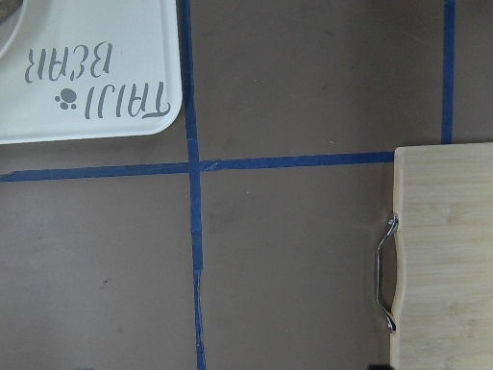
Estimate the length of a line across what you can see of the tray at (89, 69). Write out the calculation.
True size ≈ 11.8 cm
Edge pixels: (26, 12), (35, 141)
Size in the image = √((35 − 26)² + (141 − 12)²) = 129 px
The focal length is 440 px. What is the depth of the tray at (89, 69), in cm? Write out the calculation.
Depth = focal length × true size / size in the image = 440 × 11.8 / 129 = 40.2 cm
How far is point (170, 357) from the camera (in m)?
0.46
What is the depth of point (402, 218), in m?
0.41
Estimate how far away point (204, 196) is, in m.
0.43
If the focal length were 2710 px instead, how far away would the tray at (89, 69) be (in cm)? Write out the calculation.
Depth = focal length × true size / size in the image = 2710 × 11.8 / 129 = 247.9 cm
